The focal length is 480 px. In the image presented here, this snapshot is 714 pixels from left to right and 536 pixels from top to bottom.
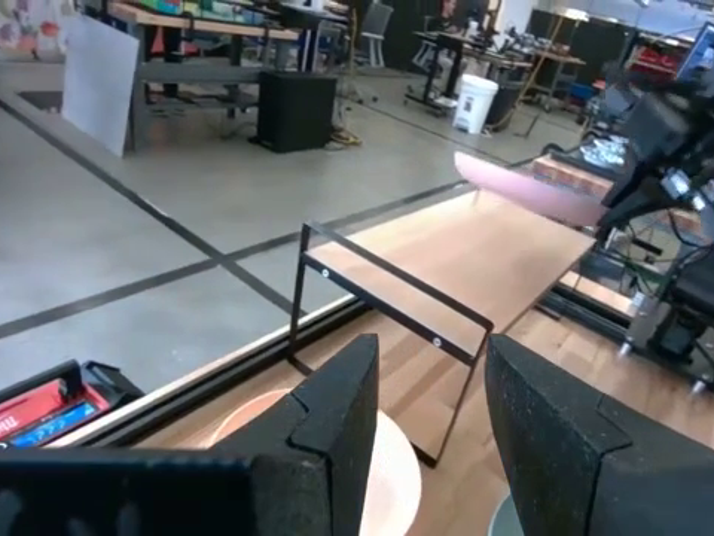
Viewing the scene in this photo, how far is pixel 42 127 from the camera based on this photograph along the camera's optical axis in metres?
3.397

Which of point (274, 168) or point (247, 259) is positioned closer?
point (247, 259)

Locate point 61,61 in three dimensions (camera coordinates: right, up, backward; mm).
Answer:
(-2756, 1932, -4719)

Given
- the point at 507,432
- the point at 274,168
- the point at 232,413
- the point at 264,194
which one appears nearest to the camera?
the point at 507,432

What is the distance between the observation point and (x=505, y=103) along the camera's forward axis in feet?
16.800

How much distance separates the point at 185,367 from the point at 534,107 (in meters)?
4.897

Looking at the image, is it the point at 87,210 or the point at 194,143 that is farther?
the point at 194,143

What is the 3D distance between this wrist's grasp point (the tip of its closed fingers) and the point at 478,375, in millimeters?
514

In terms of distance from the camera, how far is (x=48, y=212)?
248.2cm

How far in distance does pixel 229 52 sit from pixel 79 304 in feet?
8.411

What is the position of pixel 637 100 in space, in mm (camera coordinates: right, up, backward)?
(243, 145, -398)

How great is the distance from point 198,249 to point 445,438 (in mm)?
2163

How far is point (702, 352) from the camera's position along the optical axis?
675 millimetres

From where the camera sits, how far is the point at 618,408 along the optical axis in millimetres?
67

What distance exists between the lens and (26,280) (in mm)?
1997

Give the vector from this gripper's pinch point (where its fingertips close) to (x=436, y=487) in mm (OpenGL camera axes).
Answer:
(56, -186, -336)

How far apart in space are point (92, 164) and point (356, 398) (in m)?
3.440

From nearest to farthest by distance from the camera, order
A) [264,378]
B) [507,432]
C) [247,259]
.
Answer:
[507,432]
[264,378]
[247,259]

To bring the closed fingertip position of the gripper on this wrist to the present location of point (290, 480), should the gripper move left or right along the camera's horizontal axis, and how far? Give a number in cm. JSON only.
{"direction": "left", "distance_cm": 2.4}

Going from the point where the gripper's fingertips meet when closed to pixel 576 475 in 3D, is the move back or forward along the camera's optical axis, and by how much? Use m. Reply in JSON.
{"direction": "back", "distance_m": 0.045}

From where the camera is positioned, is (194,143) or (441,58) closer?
(194,143)

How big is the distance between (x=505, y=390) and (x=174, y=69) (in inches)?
145.28

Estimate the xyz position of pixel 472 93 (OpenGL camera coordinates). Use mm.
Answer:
(1234, 1863, -5056)

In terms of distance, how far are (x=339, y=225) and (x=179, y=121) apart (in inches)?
77.30

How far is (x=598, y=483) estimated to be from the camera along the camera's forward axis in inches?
2.29

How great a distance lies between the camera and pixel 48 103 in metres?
3.823

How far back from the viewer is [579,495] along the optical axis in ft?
0.206
